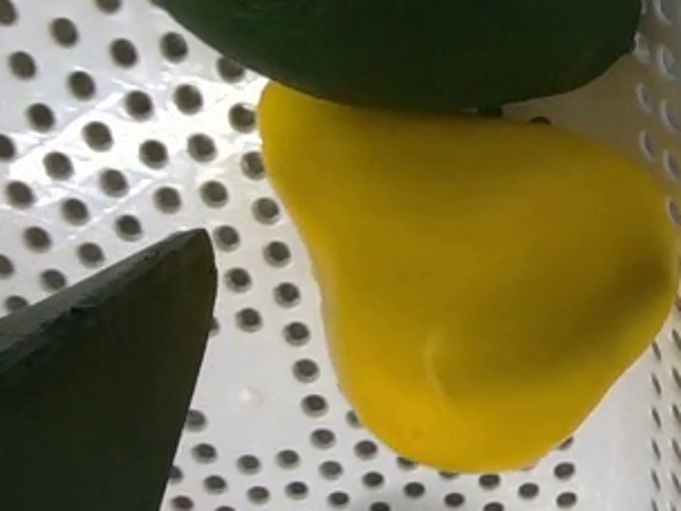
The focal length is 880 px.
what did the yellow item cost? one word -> Unknown
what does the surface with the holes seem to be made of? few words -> Probably white plastic
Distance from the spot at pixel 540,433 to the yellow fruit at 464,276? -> 32 mm
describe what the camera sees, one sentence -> A smooth yellow object that looks like a toy fruit or pepper sits on a white surface full of small holes, with a dark green rounded object at the top and a dark tapered shape at the lower left.
